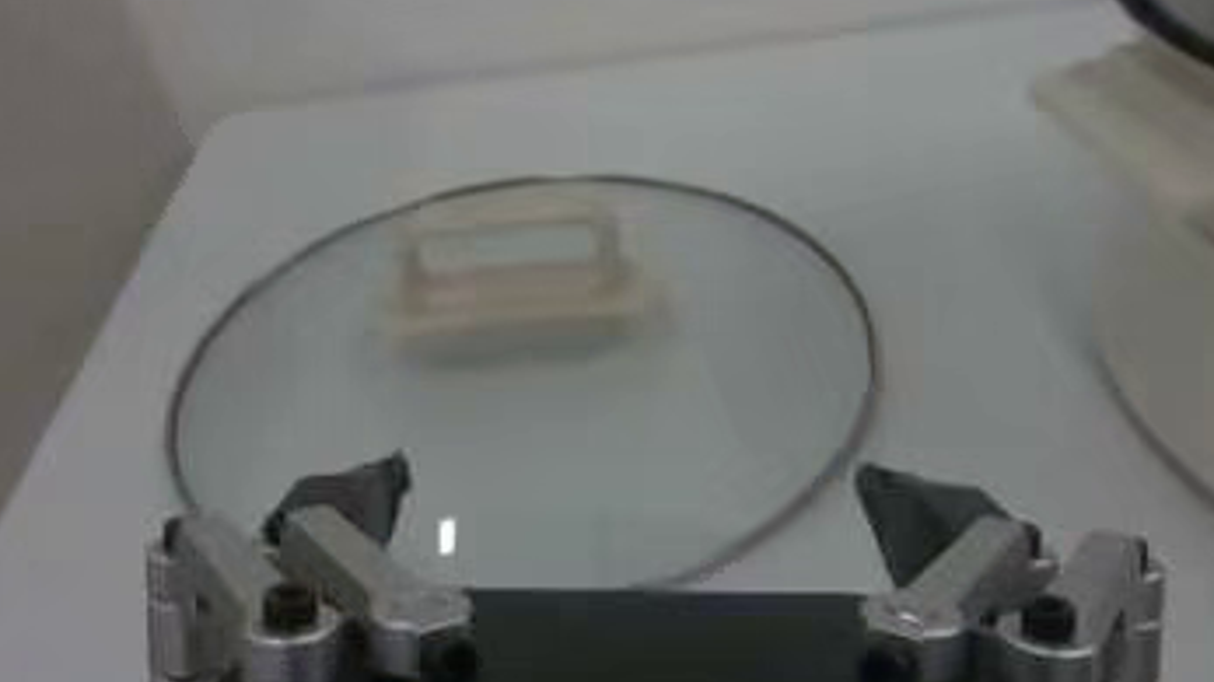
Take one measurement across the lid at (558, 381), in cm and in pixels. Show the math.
Physical size ≈ 28.1 cm
Edges: (180, 381), (872, 381)
Size in the image = 872 − 180 = 692 px
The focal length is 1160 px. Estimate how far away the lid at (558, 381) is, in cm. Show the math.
Distance = focal length × physical size / size in the image = 1160 × 28.1 / 692 = 47.1 cm
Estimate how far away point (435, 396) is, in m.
0.45
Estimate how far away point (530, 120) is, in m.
0.66
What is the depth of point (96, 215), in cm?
75.9
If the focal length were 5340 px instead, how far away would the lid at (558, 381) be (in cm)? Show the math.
Distance = focal length × physical size / size in the image = 5340 × 28.1 / 692 = 216.8 cm
